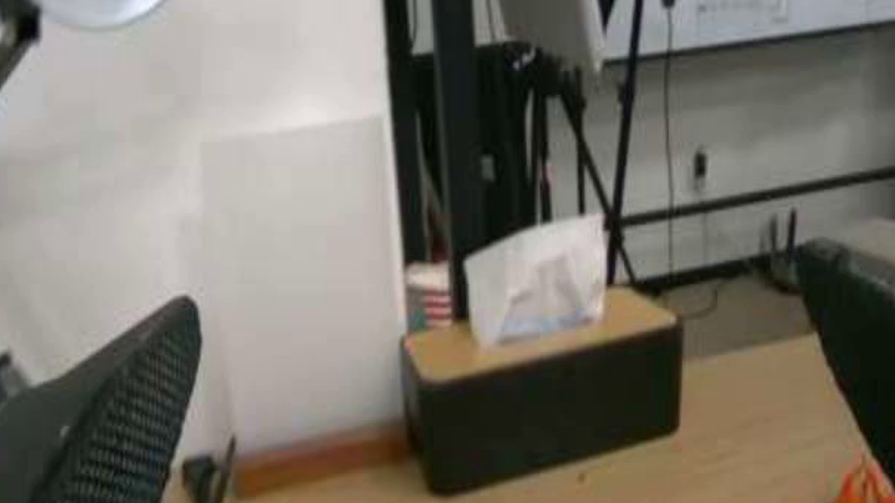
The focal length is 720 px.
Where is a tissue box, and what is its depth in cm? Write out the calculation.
Position in the image: (509, 412)
Endpoints: (408, 420), (681, 352)
Span in the image = sqrt((681 - 408)**2 + (420 - 352)**2) = 281 px
Actual span ~ 23.1 cm
Depth = focal length * actual span / span in the image = 720 * 23.1 / 281 = 59.2 cm
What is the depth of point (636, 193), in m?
2.926
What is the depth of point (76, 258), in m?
0.600
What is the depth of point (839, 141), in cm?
304.8
